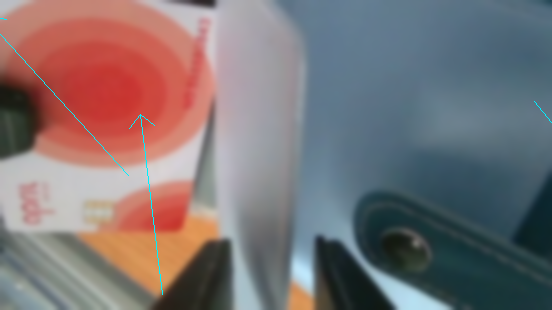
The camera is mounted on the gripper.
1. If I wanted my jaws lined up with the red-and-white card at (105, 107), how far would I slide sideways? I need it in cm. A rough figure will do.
Left 4 cm
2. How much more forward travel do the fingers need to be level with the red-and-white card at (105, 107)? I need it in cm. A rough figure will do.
3 cm
